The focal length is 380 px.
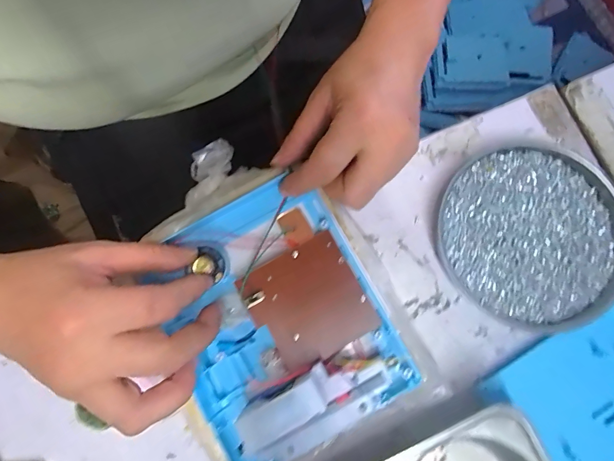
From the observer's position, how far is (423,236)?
0.298 m

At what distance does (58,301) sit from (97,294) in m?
0.017

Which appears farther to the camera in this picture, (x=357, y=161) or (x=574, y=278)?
(x=574, y=278)

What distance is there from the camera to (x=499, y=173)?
0.946ft

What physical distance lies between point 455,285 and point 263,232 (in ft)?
0.501

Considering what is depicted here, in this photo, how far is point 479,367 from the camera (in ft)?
0.931

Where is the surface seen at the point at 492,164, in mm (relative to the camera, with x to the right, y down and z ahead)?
(145, -52, 288)

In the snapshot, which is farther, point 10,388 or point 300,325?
point 10,388

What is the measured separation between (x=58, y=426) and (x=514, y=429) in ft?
1.050

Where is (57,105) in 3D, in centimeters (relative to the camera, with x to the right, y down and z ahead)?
(-14.6, -7.4, 22.2)

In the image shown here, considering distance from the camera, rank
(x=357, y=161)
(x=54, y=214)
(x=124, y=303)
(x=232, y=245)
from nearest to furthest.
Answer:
1. (x=124, y=303)
2. (x=357, y=161)
3. (x=232, y=245)
4. (x=54, y=214)

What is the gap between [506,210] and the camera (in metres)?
0.287

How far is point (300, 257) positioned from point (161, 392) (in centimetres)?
11.3

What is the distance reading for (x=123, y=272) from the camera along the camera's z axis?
0.234 metres

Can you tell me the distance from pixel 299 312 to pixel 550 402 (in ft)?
0.641

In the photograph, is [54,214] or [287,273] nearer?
[287,273]

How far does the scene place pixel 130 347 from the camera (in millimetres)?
206

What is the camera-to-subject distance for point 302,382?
226 mm

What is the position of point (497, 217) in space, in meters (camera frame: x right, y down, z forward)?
(0.148, -0.010, 0.288)

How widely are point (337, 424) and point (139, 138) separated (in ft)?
1.178

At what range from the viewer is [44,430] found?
0.294 meters

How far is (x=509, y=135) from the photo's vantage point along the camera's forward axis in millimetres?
299

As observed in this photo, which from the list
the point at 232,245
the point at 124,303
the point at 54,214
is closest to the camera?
the point at 124,303
